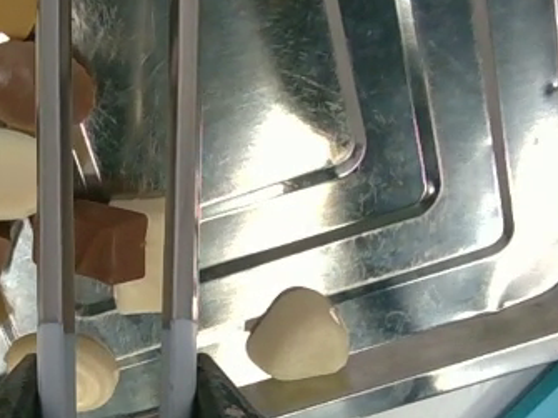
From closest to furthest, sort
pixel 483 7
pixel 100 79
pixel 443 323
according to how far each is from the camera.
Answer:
pixel 100 79
pixel 483 7
pixel 443 323

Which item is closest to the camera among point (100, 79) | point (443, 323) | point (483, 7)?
point (100, 79)

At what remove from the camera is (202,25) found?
223 mm

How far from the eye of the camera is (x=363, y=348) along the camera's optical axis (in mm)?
267

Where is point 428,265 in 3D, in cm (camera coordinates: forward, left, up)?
(26.3, -5.0, -2.0)

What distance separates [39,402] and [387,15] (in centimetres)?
17.0

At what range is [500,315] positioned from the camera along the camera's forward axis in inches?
10.77

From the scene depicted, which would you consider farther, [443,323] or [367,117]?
[443,323]

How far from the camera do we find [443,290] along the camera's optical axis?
0.267m

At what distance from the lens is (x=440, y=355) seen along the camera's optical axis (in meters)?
0.268

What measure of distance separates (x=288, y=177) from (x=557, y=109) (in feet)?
0.290

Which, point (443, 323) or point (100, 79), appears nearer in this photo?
point (100, 79)

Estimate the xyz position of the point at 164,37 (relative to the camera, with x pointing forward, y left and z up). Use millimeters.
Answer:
(219, 35, 51)

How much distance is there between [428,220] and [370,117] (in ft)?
0.138

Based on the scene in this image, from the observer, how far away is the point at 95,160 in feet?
0.735

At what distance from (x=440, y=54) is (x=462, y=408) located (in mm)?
130

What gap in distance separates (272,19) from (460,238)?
3.91 inches

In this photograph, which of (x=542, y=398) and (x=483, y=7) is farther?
(x=542, y=398)

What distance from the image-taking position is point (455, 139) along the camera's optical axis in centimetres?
25.2

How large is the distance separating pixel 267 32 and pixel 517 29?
0.255ft

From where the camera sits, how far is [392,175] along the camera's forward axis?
0.250 metres

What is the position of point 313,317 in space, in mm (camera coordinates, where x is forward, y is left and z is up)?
(247, -11, -36)

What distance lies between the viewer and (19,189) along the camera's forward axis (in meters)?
0.204
